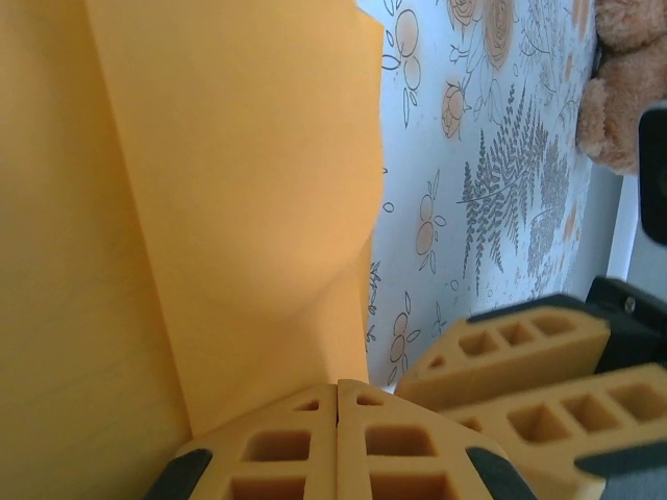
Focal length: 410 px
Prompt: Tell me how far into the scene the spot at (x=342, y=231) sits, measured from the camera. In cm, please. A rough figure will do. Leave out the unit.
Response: 9

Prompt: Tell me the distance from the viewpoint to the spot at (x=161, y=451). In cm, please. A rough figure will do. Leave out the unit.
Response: 6

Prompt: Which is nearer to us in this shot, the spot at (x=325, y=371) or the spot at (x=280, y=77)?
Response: spot at (x=280, y=77)

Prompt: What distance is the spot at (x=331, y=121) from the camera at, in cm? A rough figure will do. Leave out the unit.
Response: 8

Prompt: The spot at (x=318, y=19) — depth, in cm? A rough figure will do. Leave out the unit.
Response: 8

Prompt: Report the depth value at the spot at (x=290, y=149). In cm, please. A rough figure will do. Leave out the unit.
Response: 8

